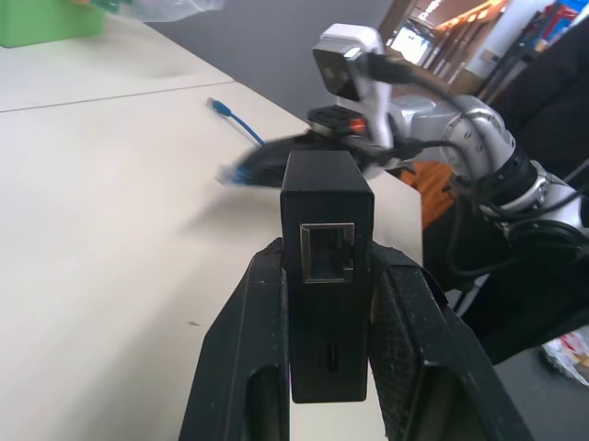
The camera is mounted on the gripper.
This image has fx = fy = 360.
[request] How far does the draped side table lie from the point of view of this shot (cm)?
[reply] no draped side table visible
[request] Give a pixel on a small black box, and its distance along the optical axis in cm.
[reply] x=328, y=277, 8.1 centimeters
